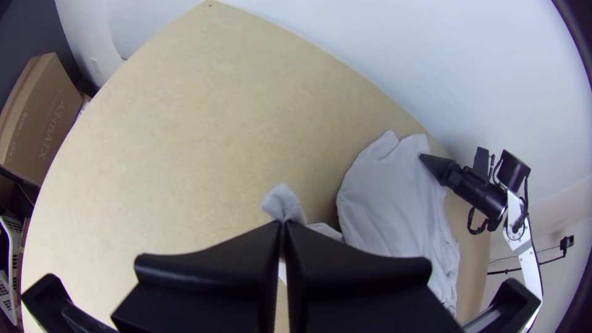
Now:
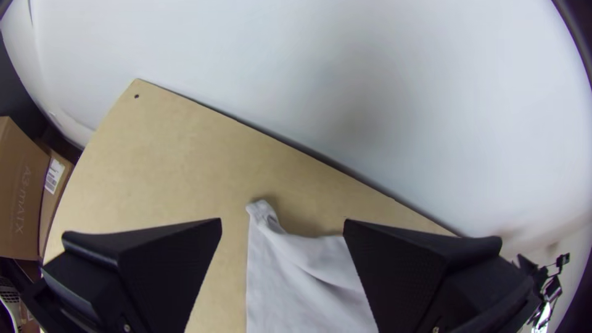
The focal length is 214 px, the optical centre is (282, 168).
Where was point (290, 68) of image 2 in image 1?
out of view
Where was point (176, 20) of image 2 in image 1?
out of view
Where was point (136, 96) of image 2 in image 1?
[210, 5]
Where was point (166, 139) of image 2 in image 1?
[230, 23]
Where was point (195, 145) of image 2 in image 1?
[248, 28]
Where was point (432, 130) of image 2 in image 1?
[396, 28]
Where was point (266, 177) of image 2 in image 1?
[291, 49]
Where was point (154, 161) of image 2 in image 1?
[222, 30]
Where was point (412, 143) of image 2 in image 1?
[386, 40]
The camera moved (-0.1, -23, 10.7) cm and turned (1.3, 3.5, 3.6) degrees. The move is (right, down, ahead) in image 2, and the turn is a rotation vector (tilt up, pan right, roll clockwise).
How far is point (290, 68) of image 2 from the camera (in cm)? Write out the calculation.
Same point in image 1: out of view, so can't triangulate
Depth by eye ~ 19.4 cm
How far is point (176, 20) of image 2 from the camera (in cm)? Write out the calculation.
Same point in image 1: out of view, so can't triangulate
Depth by eye ~ 15.5 cm
